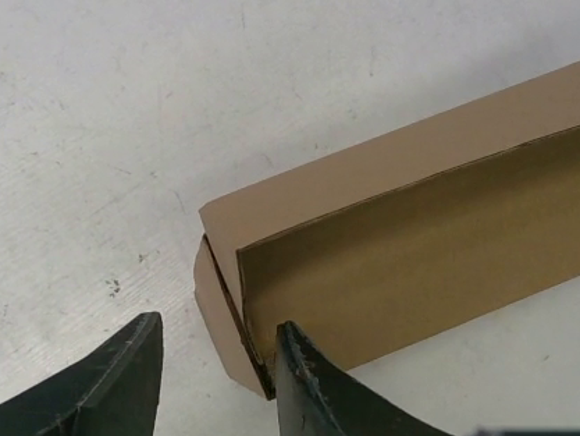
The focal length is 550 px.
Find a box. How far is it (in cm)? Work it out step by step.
Position in the image: (465, 212)
Edge pixels: (423, 120), (494, 309)
Apparent span = √((494 - 423)² + (309 - 120)²) = 202 px
True span ≈ 7.2 cm
Distance = focal length × true span / apparent span = 550 × 7.2 / 202 = 19.6 cm
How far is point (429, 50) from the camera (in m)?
0.409
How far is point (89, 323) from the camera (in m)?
0.355
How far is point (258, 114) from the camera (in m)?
0.389
